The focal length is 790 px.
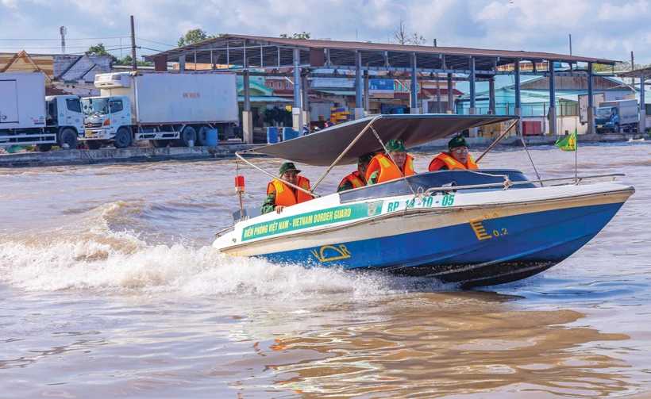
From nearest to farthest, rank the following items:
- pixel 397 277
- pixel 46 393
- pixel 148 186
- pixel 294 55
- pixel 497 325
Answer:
pixel 46 393
pixel 497 325
pixel 397 277
pixel 148 186
pixel 294 55

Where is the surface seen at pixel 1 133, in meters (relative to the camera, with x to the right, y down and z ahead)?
(-12.27, -2.49, 30.08)

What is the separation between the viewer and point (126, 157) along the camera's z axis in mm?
31734

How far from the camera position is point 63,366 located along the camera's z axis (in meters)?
5.38

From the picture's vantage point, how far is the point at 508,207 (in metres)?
7.00

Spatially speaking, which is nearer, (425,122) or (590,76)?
(425,122)

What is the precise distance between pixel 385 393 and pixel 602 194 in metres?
3.20

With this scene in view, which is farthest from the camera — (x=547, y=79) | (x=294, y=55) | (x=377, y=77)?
(x=547, y=79)

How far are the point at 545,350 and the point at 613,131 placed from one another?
47262 millimetres

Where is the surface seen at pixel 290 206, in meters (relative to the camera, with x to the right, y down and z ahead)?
(-0.38, 0.08, 8.47)

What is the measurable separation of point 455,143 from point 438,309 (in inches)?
83.7

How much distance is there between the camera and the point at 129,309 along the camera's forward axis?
7.55 m

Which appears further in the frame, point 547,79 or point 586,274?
point 547,79

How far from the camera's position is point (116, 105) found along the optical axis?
3203 cm

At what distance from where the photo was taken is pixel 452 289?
805 centimetres

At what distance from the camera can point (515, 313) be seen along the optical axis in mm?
6824

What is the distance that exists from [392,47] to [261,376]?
115 feet

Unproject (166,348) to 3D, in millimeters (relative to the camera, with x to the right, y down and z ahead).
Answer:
(-1169, 1096, 5836)

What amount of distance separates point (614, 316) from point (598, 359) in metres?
1.47

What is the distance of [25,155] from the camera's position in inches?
1164

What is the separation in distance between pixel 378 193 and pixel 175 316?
2.22 m

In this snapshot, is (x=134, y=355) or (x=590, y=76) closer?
(x=134, y=355)

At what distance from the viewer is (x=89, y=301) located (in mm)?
8141
